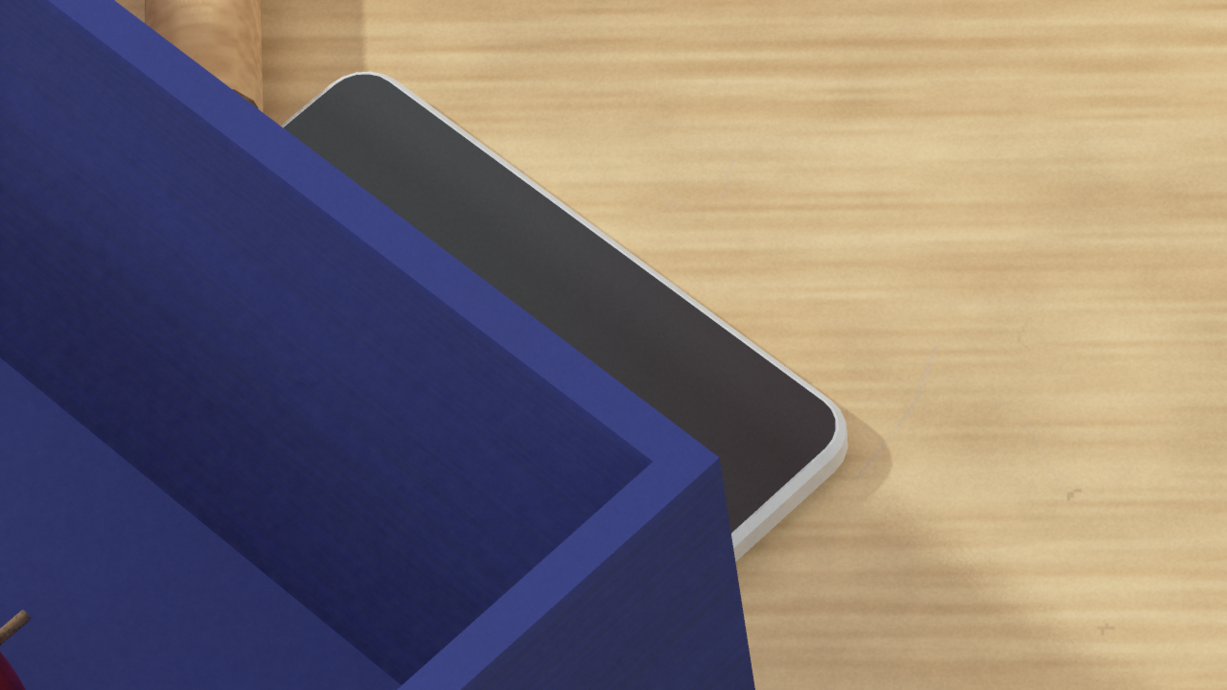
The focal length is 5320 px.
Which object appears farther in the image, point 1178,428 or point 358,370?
point 1178,428

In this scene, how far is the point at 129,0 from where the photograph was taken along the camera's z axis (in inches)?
45.86

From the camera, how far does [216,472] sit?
104.9 cm

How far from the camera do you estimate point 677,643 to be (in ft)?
2.94

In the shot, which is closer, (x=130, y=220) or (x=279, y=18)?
(x=130, y=220)

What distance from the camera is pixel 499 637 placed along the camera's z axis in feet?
2.80

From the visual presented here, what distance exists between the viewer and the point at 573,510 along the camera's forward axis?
35.95 inches

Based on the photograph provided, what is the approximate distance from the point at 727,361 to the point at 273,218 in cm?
17.4

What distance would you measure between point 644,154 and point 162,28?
0.347ft

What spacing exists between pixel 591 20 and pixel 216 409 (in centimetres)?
16.6

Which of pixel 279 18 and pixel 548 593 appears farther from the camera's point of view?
pixel 279 18

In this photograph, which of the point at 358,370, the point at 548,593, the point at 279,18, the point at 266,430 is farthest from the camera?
the point at 279,18

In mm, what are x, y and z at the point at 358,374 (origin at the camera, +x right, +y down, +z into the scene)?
(-46, 5, 950)

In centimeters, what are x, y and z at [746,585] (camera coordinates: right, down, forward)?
(2.6, 4.8, 105.8)

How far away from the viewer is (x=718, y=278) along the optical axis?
1104 millimetres

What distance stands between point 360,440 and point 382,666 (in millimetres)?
91

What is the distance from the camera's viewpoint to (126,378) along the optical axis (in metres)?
1.05

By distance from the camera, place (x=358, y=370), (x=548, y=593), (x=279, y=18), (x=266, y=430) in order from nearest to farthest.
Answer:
1. (x=548, y=593)
2. (x=358, y=370)
3. (x=266, y=430)
4. (x=279, y=18)

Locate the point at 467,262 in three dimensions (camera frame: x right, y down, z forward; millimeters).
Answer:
(-30, -17, 1103)

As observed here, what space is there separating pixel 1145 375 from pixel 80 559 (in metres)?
0.22

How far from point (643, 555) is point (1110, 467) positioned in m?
0.22

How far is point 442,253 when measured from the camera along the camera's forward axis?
0.90m

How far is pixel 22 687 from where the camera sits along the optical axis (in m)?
1.01
